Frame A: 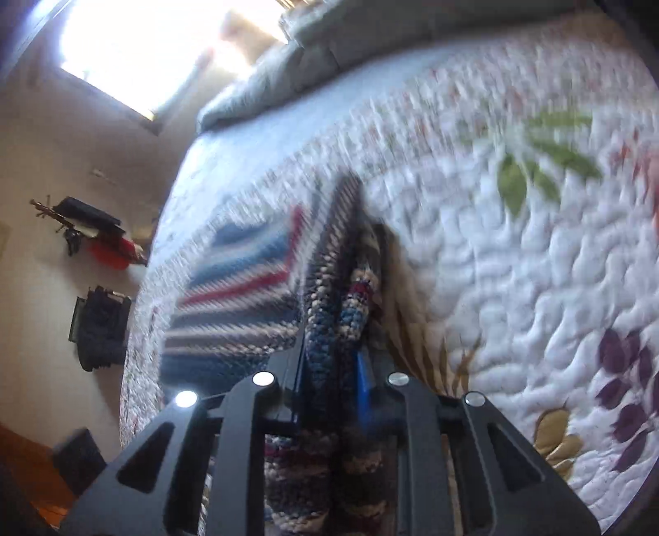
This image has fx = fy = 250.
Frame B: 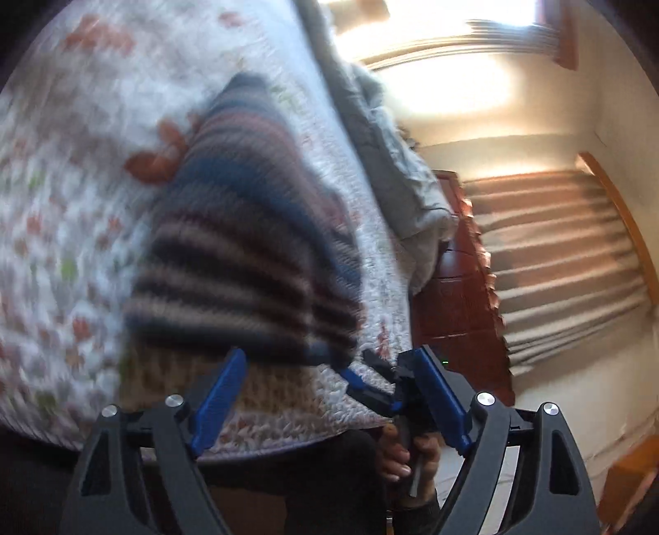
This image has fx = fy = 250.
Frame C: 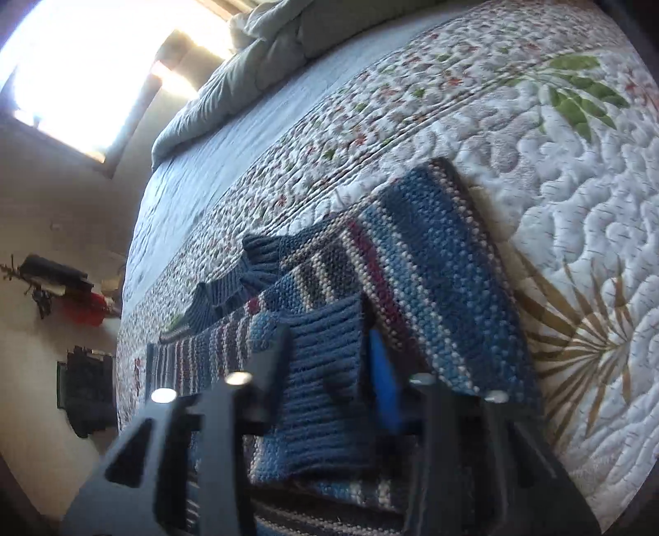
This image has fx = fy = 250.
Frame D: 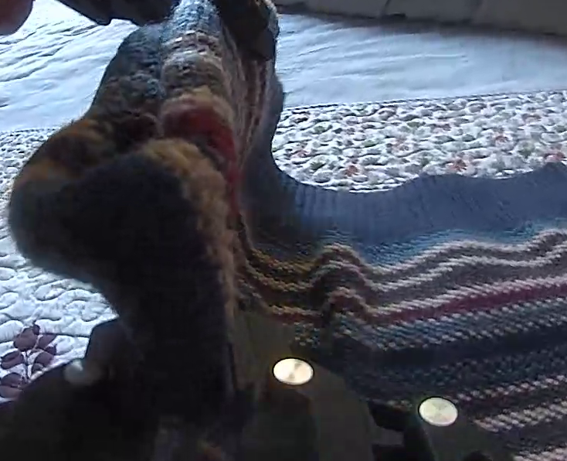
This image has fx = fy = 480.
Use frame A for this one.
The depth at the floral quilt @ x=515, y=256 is 0.13 metres.
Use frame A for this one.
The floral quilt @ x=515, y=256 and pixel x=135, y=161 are 2.75 metres apart.
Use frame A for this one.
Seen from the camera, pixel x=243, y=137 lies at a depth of 0.68 metres.
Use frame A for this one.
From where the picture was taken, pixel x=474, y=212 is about 0.16 metres away.
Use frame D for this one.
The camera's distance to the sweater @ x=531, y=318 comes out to 0.24 metres.
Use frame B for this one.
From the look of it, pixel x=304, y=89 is 0.54 metres from the camera.
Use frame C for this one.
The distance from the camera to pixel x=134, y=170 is 1.42 metres.
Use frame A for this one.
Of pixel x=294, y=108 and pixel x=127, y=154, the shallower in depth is pixel x=294, y=108.
